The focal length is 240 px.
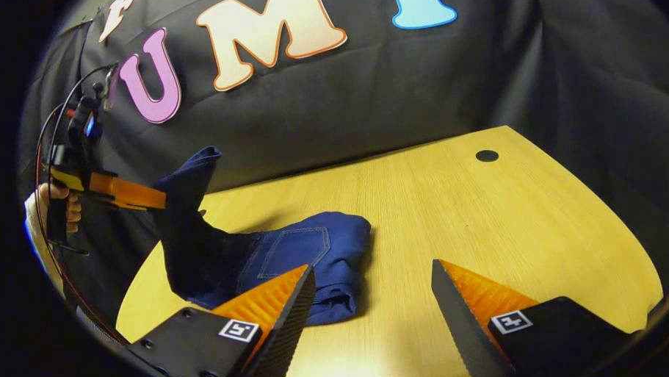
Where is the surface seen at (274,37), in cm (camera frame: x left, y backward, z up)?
(16.1, -44.3, 39.6)

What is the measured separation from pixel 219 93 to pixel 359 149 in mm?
428

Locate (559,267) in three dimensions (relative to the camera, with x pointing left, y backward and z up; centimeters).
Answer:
(-29.3, -19.2, -13.6)

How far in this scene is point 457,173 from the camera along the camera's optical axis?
1.507 ft

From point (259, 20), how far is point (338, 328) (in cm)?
69.7

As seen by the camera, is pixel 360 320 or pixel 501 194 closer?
pixel 360 320

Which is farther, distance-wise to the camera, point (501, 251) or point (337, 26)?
point (337, 26)

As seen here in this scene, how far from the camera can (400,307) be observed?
26.4 centimetres

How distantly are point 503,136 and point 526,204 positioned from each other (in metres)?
0.317

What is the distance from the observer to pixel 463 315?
84 mm

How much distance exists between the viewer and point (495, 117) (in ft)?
1.808

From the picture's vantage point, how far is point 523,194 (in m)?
0.332

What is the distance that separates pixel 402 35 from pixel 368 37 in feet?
0.273

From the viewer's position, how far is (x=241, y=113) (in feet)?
1.869

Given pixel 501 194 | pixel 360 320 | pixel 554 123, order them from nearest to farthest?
pixel 360 320 < pixel 501 194 < pixel 554 123

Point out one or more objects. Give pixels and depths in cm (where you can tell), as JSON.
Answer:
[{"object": "white sleeve", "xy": [31, 221]}, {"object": "jeans", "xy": [311, 258], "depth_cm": 35.5}]

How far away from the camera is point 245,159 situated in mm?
668

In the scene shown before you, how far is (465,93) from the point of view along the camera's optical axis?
515mm
